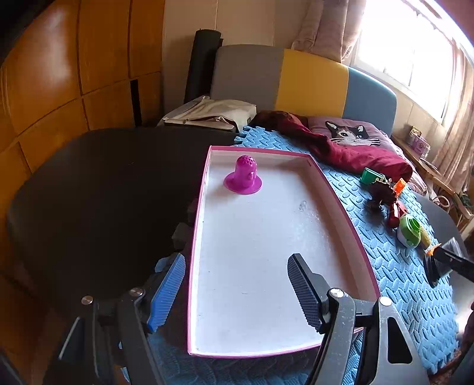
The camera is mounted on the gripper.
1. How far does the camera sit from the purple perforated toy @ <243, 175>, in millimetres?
252mm
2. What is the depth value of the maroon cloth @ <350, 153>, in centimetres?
35.7cm
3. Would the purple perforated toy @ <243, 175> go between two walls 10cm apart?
yes
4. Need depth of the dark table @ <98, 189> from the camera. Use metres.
0.277m
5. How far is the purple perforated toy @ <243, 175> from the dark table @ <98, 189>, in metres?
0.278m
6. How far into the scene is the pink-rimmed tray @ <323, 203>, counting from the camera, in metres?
0.260m
